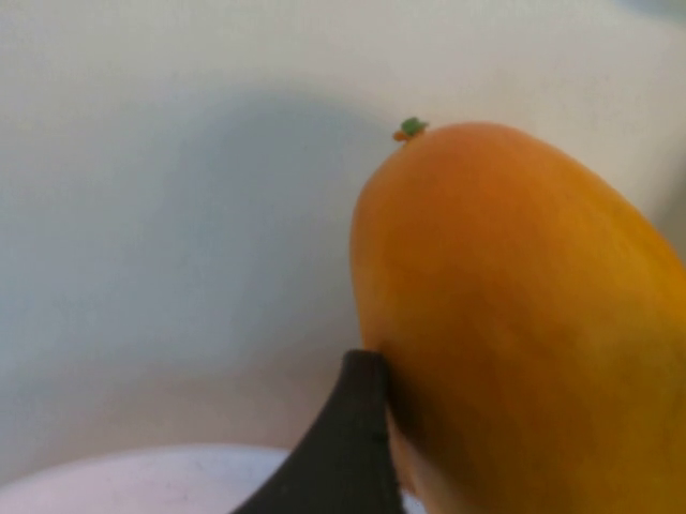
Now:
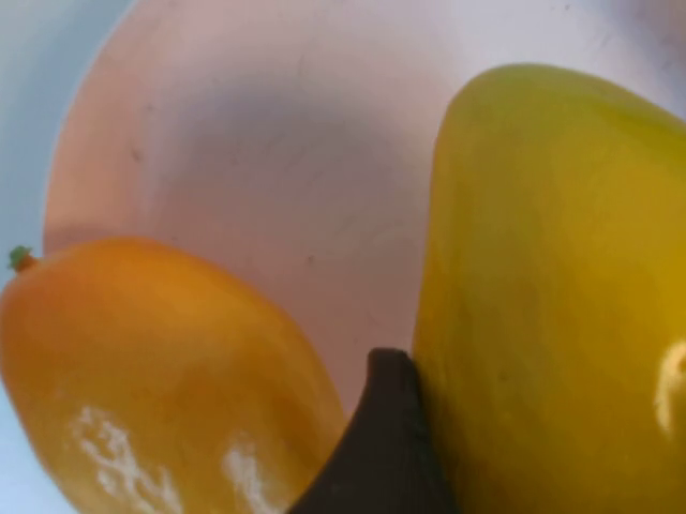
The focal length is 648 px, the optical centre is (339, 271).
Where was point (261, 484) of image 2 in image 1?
out of view
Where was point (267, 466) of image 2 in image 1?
out of view
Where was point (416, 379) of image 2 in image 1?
on the gripper
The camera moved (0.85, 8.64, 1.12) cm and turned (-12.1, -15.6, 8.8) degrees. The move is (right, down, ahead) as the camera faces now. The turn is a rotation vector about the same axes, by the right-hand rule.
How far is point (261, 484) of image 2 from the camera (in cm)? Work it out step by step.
In image 1: out of view, so can't triangulate
Depth by eye ≈ 13.1 cm
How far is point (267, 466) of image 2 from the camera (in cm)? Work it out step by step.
In image 1: out of view, so can't triangulate
Depth by eye ≈ 13.1 cm
